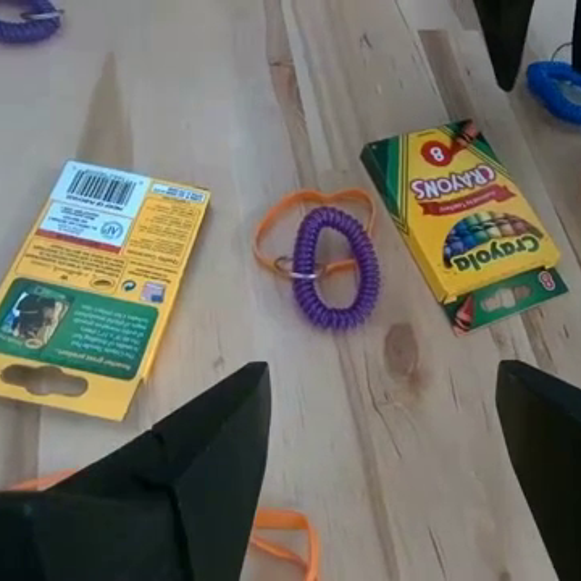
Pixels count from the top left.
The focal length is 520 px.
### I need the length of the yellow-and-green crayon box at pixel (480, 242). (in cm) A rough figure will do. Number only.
11

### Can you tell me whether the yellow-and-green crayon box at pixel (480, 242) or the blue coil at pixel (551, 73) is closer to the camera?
yellow-and-green crayon box

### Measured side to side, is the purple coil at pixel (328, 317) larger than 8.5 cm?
No

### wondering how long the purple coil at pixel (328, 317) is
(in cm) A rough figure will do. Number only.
6

